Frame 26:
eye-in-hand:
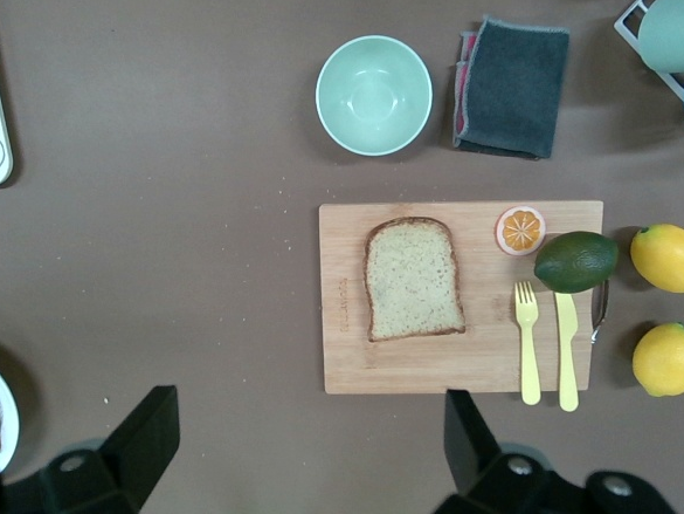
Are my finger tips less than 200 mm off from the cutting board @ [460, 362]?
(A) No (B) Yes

(A) No

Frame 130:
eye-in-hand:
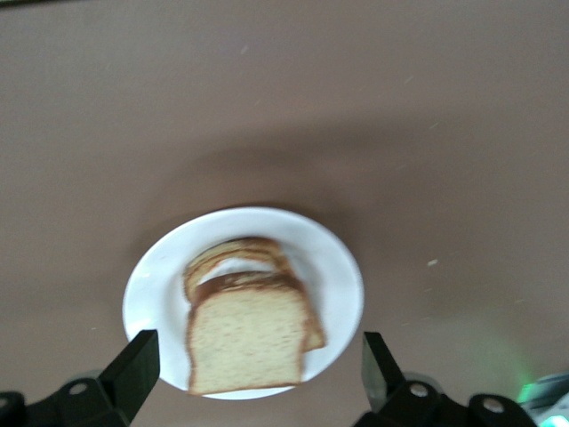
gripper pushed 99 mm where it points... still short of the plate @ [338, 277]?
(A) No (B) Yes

(B) Yes

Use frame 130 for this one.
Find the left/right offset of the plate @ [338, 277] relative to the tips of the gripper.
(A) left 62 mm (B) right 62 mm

(B) right 62 mm

